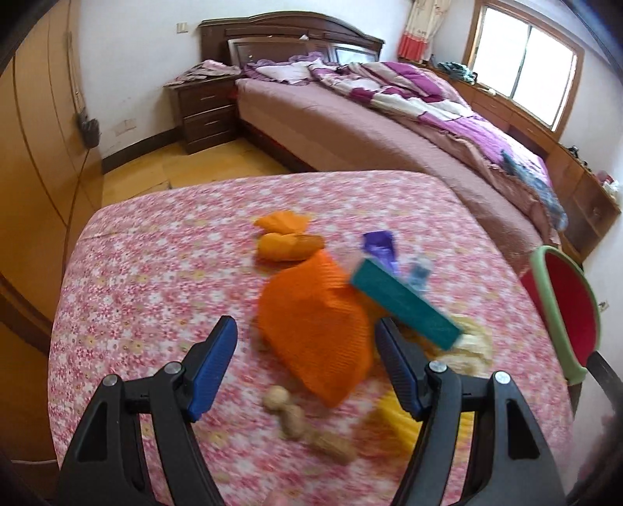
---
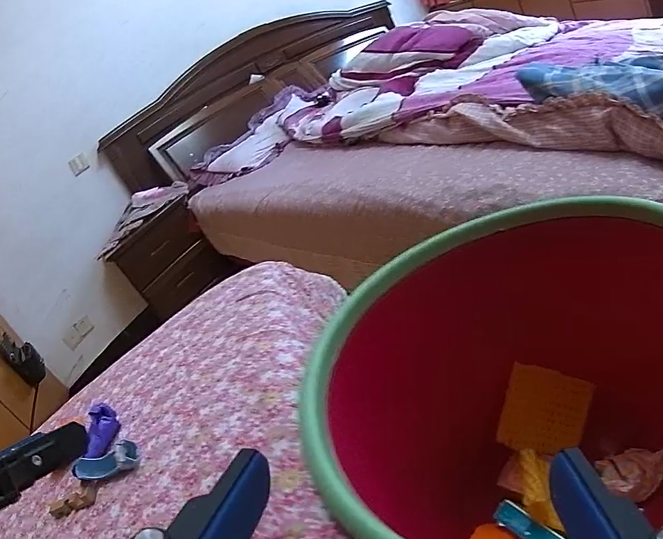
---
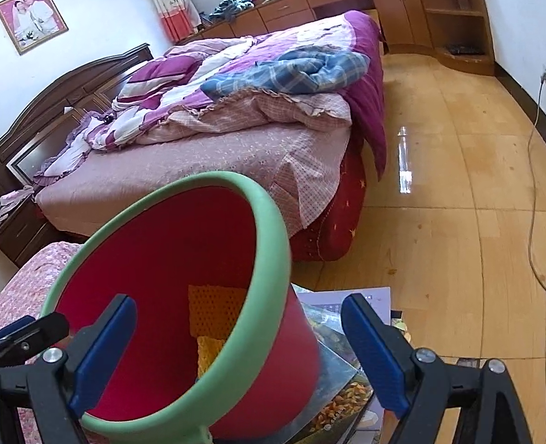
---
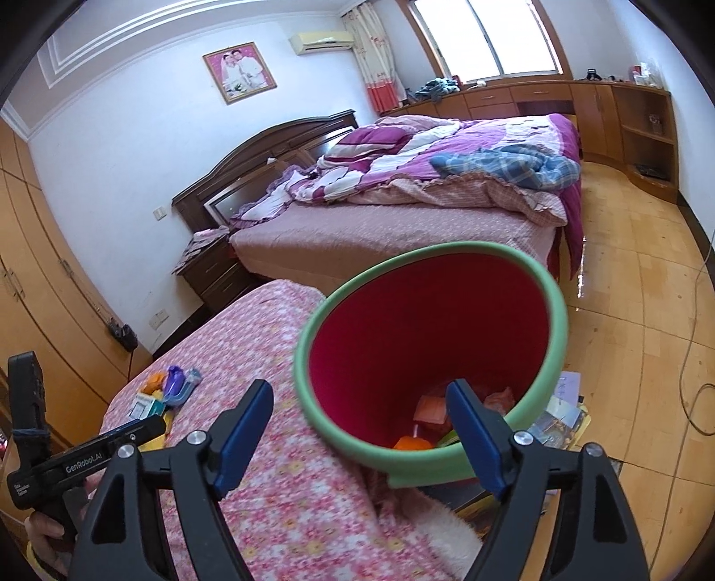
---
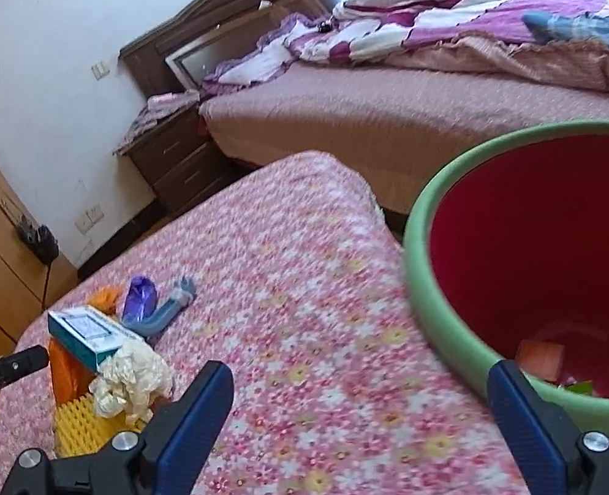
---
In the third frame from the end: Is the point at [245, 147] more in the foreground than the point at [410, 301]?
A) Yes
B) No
A)
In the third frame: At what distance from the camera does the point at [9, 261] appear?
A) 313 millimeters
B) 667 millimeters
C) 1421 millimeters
C)
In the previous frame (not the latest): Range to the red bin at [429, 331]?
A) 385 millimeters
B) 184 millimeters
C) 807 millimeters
A)
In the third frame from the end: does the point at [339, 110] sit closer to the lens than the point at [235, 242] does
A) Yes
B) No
B)
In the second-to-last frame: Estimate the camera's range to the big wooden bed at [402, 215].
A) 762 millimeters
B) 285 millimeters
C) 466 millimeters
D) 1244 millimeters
A)
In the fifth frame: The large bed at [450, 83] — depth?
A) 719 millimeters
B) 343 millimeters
A)
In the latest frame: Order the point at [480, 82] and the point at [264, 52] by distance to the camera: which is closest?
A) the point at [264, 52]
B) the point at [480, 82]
B)
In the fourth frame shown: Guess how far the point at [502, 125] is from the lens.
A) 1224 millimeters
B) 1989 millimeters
A)
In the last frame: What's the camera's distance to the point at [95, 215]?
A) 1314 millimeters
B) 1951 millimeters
B)
